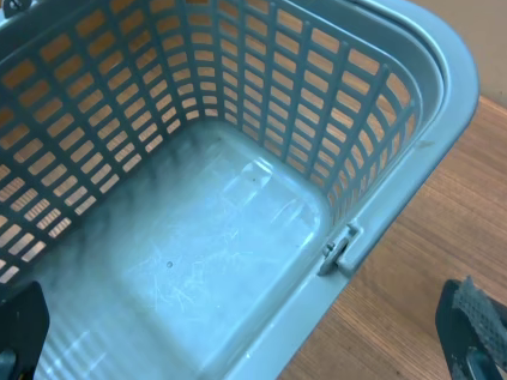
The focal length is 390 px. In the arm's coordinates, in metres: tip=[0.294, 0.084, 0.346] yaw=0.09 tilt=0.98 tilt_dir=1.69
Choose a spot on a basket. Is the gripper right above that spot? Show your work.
Basket: at (160, 148)
Where the gripper would land: (249, 339)
Offset right in the picture: about -0.118 m
Offset up in the picture: about 0.246 m
Picture right, in the arm's axes = (cos(yaw), sin(yaw)) = (cos(0.09), sin(0.09)) = (0.996, 0.090)
Picture up, in the arm's axes = (-sin(yaw), cos(yaw)) = (-0.090, 0.996)
Move = offset right * picture right + offset up * picture up = -0.118 * (0.996, 0.090) + 0.246 * (-0.090, 0.996) = (-0.140, 0.234) m
Target = tip + move = (0.294, 0.084) + (-0.140, 0.234) = (0.154, 0.318) m
Distance to move = sqrt((-0.140)^2 + 0.234^2) = 0.273 m
Lined up (within 0.02 m)? 0.273 >= 0.02, so no
